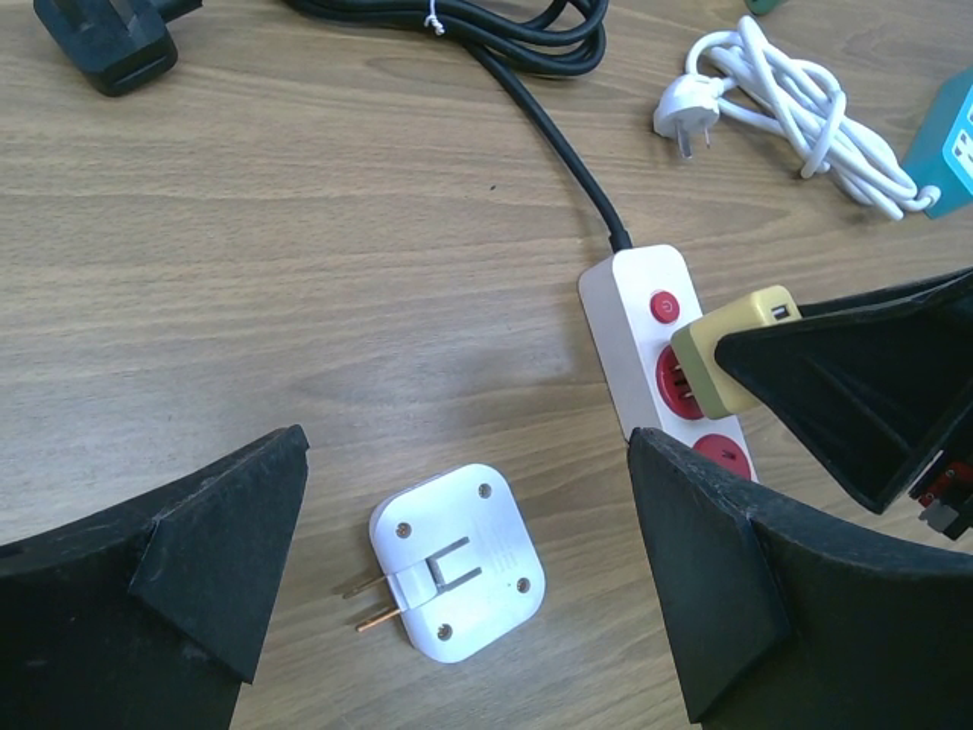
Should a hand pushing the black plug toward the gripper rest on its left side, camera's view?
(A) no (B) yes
(B)
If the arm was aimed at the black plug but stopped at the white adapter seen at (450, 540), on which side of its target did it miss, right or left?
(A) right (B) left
(A)
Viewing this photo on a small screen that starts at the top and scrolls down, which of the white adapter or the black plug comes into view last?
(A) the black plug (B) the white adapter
(B)
